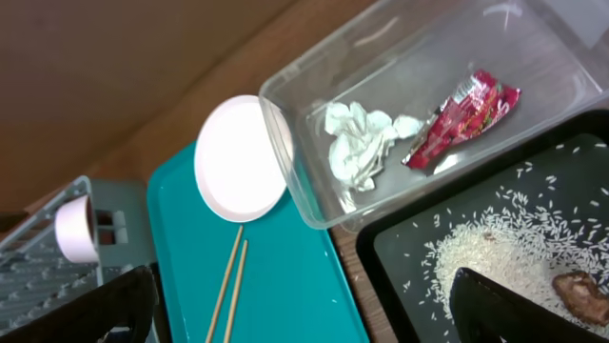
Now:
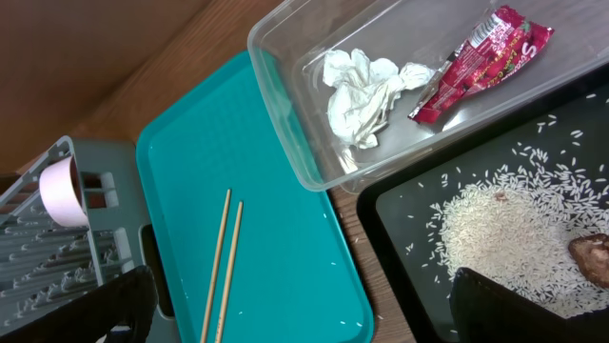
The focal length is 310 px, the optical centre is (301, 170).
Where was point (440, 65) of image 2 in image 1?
[428, 117]
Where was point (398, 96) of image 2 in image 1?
[392, 144]
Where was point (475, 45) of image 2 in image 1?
[457, 101]
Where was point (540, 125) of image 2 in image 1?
[519, 171]
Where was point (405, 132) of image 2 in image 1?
[399, 177]
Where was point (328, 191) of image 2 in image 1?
[329, 230]
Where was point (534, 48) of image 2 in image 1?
[507, 105]
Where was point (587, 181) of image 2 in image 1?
[564, 222]
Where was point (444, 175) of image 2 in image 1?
[436, 216]
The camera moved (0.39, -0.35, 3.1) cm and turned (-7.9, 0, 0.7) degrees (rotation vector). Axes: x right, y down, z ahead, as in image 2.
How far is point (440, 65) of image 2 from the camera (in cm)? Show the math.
Same point in image 1: (428, 117)
Lens distortion: small
With the camera's turn undone = (428, 117) rotated by (7.9, 0, -0.7) degrees = (431, 70)
Shift in x = 431 - 440 = -9 px, too small to triangulate
Depth ≈ 32.2 cm
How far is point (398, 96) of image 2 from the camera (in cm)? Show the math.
Same point in image 1: (392, 144)
Lens distortion: small
With the camera's turn undone = (392, 144) rotated by (7.9, 0, -0.7) degrees = (393, 99)
Shift in x = 393 - 398 = -5 px, too small to triangulate
Depth ≈ 33.2 cm
